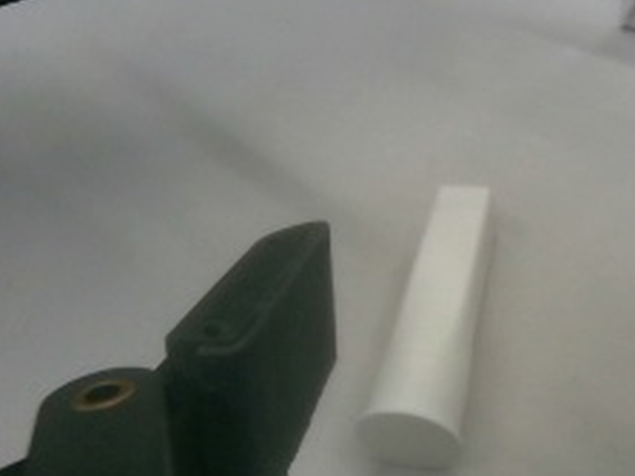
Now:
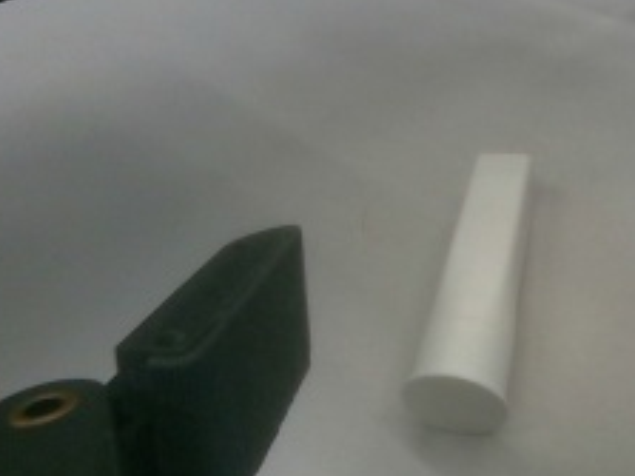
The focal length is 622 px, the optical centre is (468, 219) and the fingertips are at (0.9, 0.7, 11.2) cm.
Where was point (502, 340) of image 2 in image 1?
[457, 374]
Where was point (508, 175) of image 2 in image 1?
[468, 207]
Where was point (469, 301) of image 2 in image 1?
[425, 336]
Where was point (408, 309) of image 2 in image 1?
[366, 341]
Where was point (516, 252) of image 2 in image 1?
[474, 286]
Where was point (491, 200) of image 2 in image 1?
[450, 234]
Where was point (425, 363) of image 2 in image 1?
[379, 400]
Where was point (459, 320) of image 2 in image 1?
[415, 355]
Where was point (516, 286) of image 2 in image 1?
[473, 320]
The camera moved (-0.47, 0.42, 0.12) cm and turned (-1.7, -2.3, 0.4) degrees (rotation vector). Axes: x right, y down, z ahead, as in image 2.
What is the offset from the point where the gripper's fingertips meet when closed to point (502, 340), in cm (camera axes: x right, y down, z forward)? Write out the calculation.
Match in image 1: (457, 374)
Lens distortion: small
With the camera's turn undone = (457, 374) rotated by (1.7, 2.3, -0.4) degrees = (483, 355)
Shift in x = 483 - 502 = -19 px
Pixels from centre = 483 - 468 = 15 px
Depth = (focal length × move right - pixels from centre × move ahead) / shift = (622 × (-0.47) - 15 × 0.12) / (-19) = (-292.34 - 1.8) / (-19) = -294.14 / (-19) = 15.5 cm
Right of the camera = (x - centre x) × depth / focal length = (502 - 468) × 15.5 / 622 = 0.8 cm
Down from the camera = (y - centre y) × depth / focal length = (340 - 219) × 15.5 / 622 = 3.0 cm
Offset = (right, down, depth) - fingertips = (0.8, 3.0, 15.5) - (0.9, 0.7, 11.2) = (-0.1, 2.3, 4.3) cm
If I closed now, would that point be between the fingertips? no
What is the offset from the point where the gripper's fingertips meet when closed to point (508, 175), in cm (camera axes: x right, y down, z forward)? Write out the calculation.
Match in image 1: (468, 207)
Lens distortion: small
With the camera's turn undone = (468, 207) rotated by (1.7, 2.3, -0.4) degrees = (493, 188)
Shift in x = 493 - 508 = -15 px
Pixels from centre = 493 - 468 = 25 px
Depth = (focal length × move right - pixels from centre × move ahead) / shift = (622 × (-0.47) - 25 × 0.12) / (-15) = (-292.34 - 3) / (-15) = -295.34 / (-15) = 19.7 cm
Right of the camera = (x - centre x) × depth / focal length = (508 - 468) × 19.7 / 622 = 1.3 cm
Down from the camera = (y - centre y) × depth / focal length = (175 - 219) × 19.7 / 622 = -1.4 cm
Offset = (right, down, depth) - fingertips = (1.3, -1.4, 19.7) - (0.9, 0.7, 11.2) = (0.4, -2.1, 8.5) cm
If I closed now, would that point be between the fingertips? no
